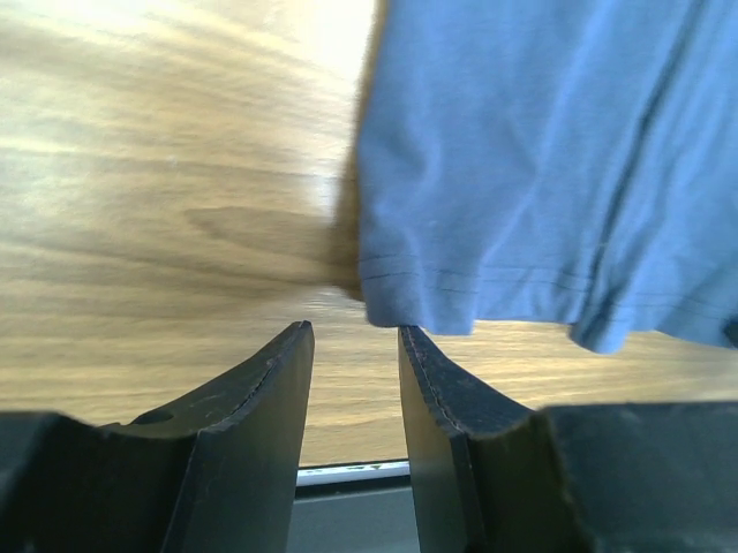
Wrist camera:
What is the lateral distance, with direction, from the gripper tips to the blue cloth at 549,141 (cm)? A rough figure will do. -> 7cm to the right
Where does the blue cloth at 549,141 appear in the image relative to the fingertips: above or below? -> above
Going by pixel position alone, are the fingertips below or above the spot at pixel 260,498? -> above
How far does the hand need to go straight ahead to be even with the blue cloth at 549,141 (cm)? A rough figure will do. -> ~7cm
